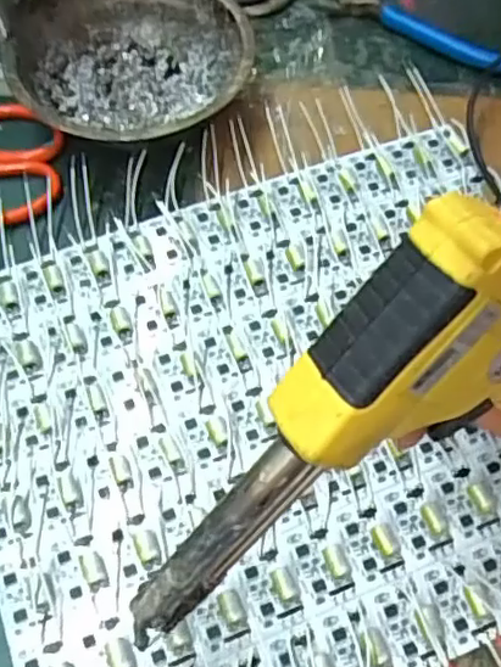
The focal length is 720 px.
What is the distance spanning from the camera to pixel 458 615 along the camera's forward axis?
27.6 cm

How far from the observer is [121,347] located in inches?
13.29

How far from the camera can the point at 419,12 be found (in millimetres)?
450

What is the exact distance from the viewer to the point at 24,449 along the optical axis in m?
0.314

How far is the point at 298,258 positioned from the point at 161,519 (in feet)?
0.461

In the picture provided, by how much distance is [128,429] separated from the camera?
0.317m

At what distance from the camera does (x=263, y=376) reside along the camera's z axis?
32.8 centimetres

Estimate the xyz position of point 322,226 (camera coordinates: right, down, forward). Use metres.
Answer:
(0.037, -0.053, 0.367)

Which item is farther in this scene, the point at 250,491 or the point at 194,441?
the point at 194,441

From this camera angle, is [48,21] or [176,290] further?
[48,21]

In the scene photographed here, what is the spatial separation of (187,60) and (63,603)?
0.309 meters

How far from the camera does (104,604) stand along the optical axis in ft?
0.919

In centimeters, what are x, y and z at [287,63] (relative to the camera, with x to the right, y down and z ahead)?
(2.2, -16.0, 43.6)

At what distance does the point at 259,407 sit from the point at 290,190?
126mm

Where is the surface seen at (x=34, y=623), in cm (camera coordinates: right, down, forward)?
(-8.4, 11.4, 27.7)

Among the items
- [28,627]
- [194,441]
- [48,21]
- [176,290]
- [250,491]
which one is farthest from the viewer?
[48,21]

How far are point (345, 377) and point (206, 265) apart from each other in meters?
0.177

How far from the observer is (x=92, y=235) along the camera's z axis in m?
0.370

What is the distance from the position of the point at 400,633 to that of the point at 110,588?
0.116 m

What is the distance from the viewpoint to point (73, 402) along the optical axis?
324 mm

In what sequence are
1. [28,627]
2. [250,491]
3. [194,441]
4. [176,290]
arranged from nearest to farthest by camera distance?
[250,491], [28,627], [194,441], [176,290]

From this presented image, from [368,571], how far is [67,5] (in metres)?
0.344

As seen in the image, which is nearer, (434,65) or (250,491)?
(250,491)
